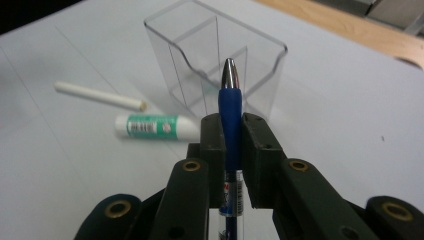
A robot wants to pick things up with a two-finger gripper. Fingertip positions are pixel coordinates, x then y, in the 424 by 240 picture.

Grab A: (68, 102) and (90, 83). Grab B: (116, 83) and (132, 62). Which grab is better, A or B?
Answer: A

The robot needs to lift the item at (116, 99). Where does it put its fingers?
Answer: [[91, 106], [105, 88]]

